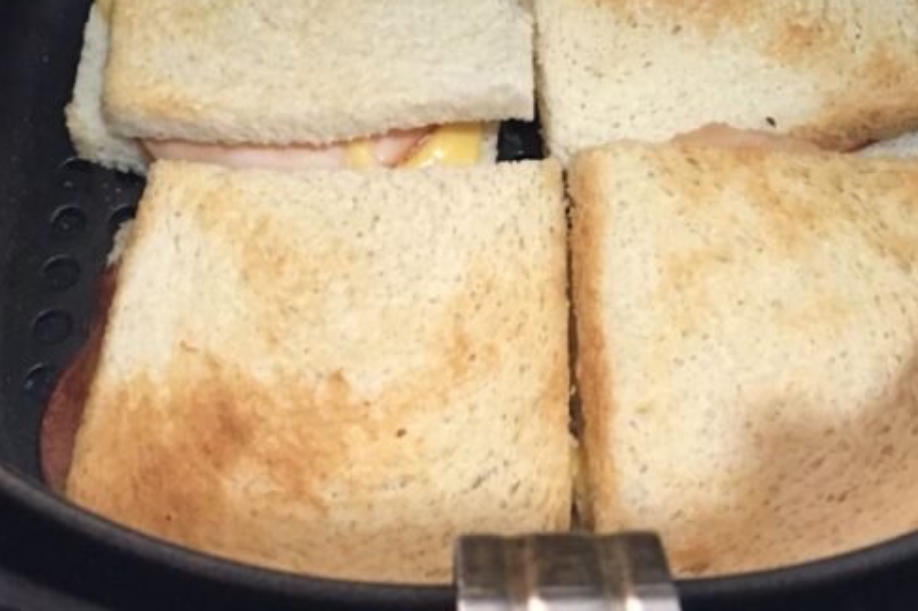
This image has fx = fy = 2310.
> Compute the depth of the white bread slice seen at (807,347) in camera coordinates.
Around 0.467 meters
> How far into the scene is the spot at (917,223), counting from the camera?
Around 0.488 meters
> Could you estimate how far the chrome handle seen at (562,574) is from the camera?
Around 0.349 meters
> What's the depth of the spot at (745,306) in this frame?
Around 0.473 meters
